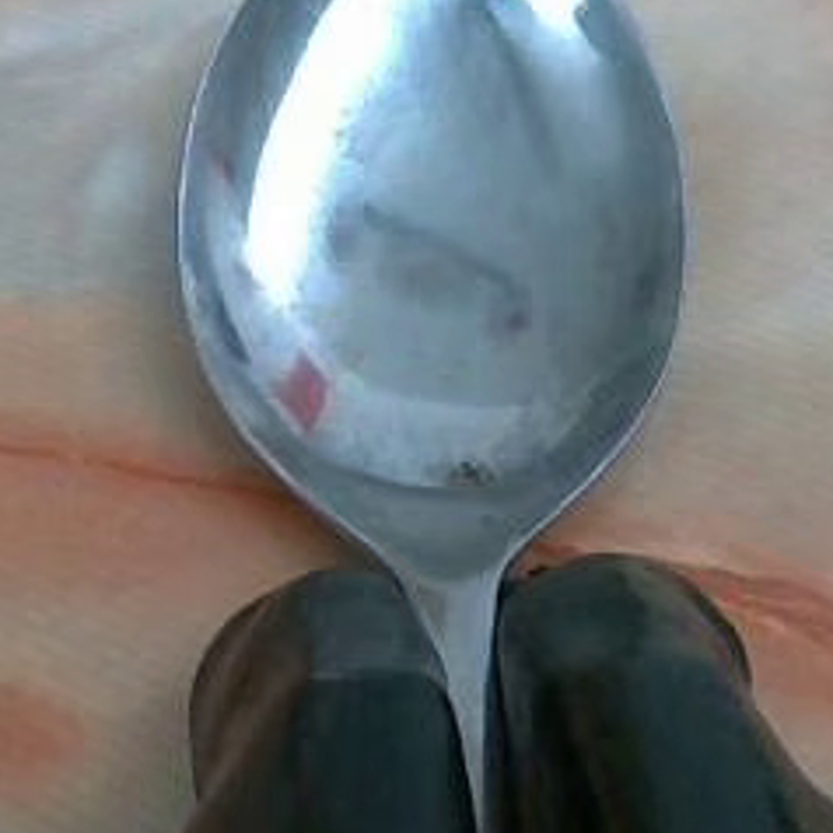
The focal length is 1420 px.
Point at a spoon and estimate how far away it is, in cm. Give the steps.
Position in the image: (435, 211)
Opposite edges: (179, 208), (644, 411)
Span in the image = √((644 − 179)² + (411 − 208)²) = 507 px
Physical span ≈ 4.5 cm
Depth = focal length × physical span ÷ span in the image = 1420 × 4.5 ÷ 507 = 12.6 cm
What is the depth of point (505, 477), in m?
0.115
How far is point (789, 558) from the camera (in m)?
0.105
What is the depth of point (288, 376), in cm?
11.9
